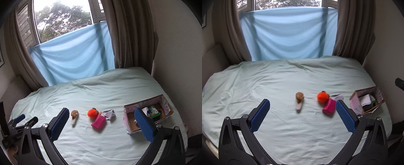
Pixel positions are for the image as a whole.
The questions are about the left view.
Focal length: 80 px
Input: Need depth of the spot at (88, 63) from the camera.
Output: approx. 107.4 cm
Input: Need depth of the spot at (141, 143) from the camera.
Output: approx. 33.1 cm
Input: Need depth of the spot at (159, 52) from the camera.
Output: approx. 65.9 cm
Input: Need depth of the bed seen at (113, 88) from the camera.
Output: approx. 72.0 cm
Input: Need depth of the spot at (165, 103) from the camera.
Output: approx. 39.1 cm
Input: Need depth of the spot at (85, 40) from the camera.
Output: approx. 86.5 cm
